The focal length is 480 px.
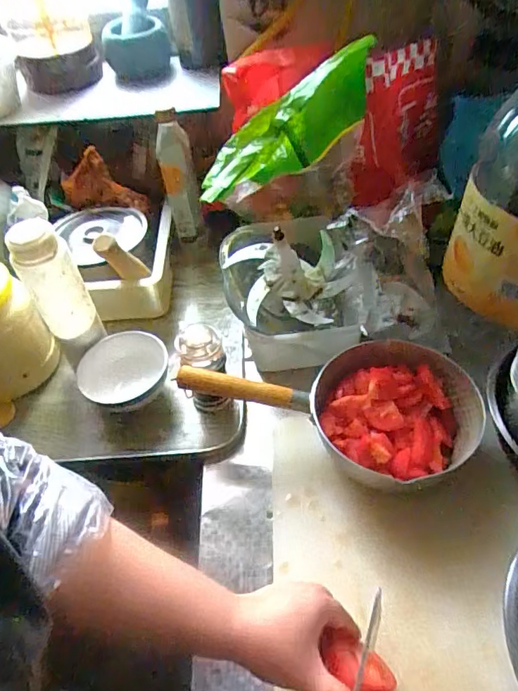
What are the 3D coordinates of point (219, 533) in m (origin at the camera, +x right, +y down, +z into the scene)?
(-0.044, 0.210, 0.539)

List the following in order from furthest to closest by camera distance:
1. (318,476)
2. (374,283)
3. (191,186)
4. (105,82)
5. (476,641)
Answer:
(105,82), (191,186), (374,283), (318,476), (476,641)

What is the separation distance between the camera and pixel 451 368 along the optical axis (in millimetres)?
563

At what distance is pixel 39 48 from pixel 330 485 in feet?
2.792

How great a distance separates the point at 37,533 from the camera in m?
0.315

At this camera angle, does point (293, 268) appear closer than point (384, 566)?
No

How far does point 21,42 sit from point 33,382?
585mm

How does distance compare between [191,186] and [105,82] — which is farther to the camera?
[105,82]

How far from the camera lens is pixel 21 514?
31.9 centimetres

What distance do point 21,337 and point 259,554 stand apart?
42.5 cm

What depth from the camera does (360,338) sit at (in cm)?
62.1

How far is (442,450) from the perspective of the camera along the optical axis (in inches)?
21.52

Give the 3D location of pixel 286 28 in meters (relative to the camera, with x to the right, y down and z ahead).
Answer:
(0.043, -0.492, 0.748)

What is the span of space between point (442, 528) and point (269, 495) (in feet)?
0.628

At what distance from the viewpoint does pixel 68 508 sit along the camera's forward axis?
1.106 feet

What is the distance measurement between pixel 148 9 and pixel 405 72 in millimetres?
542

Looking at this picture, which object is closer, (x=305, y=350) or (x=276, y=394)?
(x=276, y=394)

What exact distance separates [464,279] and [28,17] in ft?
2.757

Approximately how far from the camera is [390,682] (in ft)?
1.294

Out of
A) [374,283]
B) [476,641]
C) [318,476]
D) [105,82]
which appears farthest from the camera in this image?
[105,82]

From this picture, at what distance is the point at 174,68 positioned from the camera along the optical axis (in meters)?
0.907

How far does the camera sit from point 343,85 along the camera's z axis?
55.6 centimetres

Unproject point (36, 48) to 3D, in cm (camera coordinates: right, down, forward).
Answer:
(-37.9, -50.6, 82.1)
